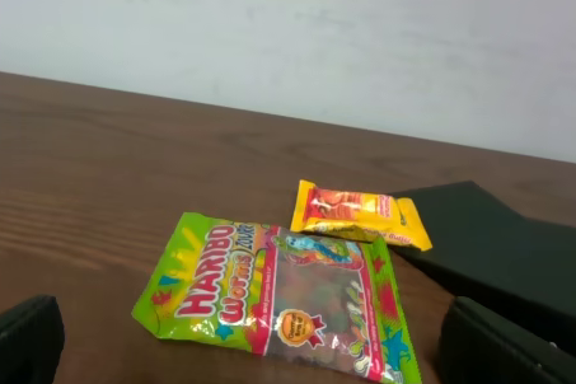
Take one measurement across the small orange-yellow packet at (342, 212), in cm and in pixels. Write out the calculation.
True size ≈ 12.1 cm
Opposite edges: (295, 205), (422, 224)
Apparent size = √((422 - 295)² + (224 - 205)²) = 128 px
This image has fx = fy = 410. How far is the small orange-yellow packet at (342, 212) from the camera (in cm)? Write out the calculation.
Depth = focal length · true size / apparent size = 410 · 12.1 / 128 = 38.8 cm
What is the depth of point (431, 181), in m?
0.509
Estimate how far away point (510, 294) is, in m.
0.296
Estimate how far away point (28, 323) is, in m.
0.083
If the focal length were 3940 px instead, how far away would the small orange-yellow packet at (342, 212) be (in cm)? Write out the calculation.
Depth = focal length · true size / apparent size = 3940 · 12.1 / 128 = 372.5 cm
